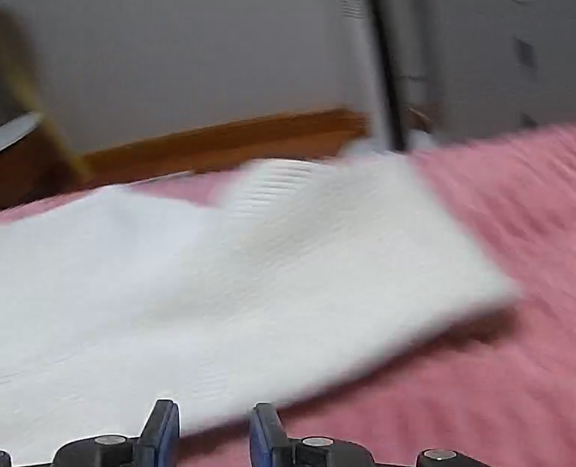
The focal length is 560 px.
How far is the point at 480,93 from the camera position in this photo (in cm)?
118.6

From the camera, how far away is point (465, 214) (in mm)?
290

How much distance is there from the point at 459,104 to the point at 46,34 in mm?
1270

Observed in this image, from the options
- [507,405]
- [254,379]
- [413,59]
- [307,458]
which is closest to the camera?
[307,458]

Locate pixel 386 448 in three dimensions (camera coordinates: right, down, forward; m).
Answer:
(0.034, 0.070, 0.173)

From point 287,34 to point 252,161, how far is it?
401 millimetres

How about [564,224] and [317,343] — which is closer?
[317,343]

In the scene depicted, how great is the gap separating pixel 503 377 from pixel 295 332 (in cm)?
8.3

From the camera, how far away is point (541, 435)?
162 millimetres

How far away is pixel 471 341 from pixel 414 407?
1.56 inches

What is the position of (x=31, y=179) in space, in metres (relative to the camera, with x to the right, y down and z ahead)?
(-0.847, -0.193, 1.727)

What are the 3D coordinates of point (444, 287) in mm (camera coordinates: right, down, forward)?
(63, 21, 216)

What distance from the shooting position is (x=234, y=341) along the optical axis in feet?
0.732

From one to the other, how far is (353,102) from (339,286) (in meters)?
1.531

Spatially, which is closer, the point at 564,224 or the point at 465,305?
the point at 465,305

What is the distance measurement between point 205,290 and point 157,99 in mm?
1589

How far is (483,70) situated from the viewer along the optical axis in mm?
1156

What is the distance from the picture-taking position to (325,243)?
0.256 m

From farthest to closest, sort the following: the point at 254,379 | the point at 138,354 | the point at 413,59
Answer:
1. the point at 413,59
2. the point at 138,354
3. the point at 254,379

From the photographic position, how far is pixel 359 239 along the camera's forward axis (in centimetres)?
25.3

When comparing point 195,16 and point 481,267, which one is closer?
point 481,267

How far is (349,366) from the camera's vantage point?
0.197m

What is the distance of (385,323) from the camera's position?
8.29 inches
